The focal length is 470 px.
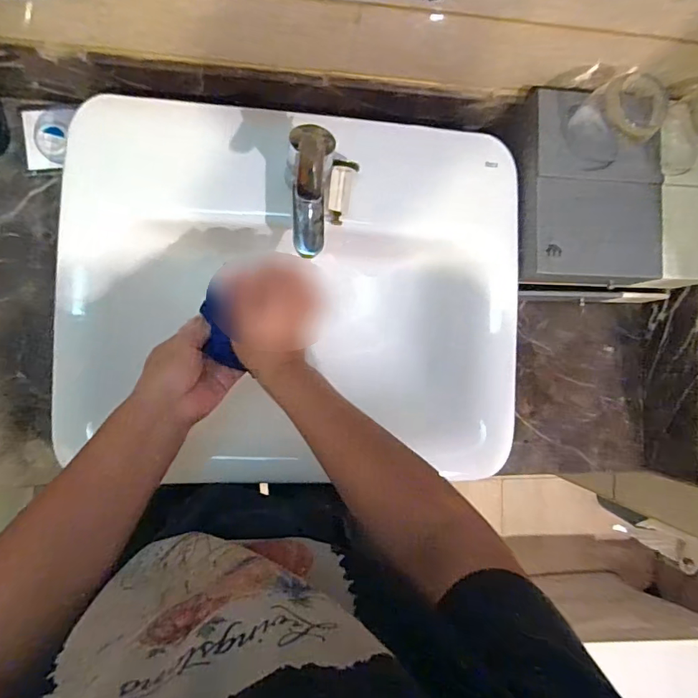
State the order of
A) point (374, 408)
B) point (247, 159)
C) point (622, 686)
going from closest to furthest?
point (247, 159) → point (374, 408) → point (622, 686)

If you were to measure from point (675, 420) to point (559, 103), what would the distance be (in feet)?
1.492

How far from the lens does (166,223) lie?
0.578 m

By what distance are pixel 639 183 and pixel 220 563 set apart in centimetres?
64.1

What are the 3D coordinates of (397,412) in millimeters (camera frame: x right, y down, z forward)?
(64, 85, 625)

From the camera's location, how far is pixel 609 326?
725mm

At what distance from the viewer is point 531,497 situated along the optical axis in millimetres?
1312

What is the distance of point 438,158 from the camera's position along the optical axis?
590 mm

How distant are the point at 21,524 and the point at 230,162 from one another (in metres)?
0.425

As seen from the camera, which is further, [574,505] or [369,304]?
[574,505]

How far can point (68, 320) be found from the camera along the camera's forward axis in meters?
0.527

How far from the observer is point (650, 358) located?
0.701 m

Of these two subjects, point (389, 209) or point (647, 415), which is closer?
point (389, 209)

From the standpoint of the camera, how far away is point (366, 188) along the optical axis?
611 mm

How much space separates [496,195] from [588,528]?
3.671 ft

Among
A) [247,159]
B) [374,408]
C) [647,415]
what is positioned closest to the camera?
[247,159]

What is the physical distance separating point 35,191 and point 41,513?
0.450 m

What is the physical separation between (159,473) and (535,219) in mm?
498

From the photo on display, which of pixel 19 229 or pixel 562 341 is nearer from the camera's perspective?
pixel 19 229

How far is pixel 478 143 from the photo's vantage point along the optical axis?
0.588 metres

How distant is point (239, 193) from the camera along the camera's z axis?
0.572 metres

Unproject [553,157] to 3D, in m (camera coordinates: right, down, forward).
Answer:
(0.244, -0.229, 0.565)

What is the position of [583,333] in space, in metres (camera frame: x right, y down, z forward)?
(0.358, -0.024, 0.720)
